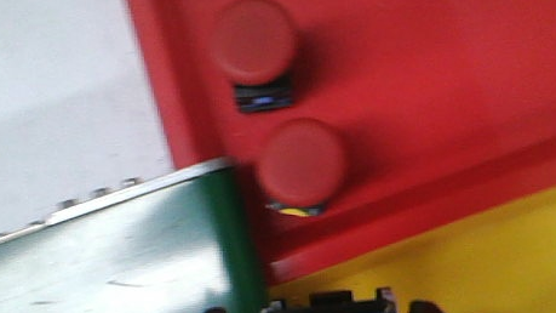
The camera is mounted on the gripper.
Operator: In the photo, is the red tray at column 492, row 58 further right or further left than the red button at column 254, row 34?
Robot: Right
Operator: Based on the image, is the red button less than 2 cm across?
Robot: No
